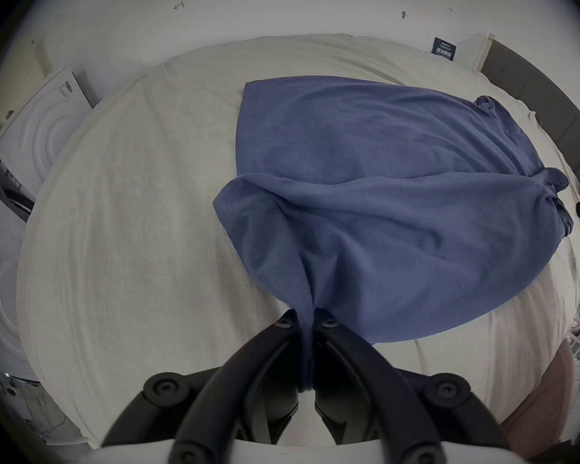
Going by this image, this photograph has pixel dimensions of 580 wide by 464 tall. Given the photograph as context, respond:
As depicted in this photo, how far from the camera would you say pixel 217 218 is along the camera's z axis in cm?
14.7

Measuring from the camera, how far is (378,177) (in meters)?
0.144

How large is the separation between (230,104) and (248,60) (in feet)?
0.716

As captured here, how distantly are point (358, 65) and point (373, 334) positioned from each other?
43.4 centimetres

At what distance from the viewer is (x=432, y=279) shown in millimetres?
115

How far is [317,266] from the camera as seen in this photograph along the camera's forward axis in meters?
0.125

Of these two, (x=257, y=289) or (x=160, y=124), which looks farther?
(x=160, y=124)

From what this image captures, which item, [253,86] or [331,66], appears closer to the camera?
[253,86]

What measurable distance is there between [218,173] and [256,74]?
0.232 m

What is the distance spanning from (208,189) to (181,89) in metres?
0.288

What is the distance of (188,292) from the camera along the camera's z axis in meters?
0.125

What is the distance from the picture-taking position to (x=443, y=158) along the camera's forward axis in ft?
0.504

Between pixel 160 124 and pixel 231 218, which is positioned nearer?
pixel 231 218

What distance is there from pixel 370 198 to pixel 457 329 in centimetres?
13.0

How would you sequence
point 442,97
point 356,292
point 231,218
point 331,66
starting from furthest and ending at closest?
point 331,66, point 442,97, point 231,218, point 356,292

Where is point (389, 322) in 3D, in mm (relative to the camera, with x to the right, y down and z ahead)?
(66, 62, 109)

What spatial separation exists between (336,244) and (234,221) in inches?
2.94

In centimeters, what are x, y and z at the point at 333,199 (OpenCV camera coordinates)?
(3.1, -2.3, 13.4)

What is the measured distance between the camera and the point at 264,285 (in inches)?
4.84

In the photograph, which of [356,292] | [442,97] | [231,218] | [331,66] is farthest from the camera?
[331,66]

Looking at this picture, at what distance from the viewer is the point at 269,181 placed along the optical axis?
0.142m

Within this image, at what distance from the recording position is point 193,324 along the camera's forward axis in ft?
0.382

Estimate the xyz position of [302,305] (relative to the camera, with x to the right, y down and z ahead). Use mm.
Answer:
(7, 43, 107)
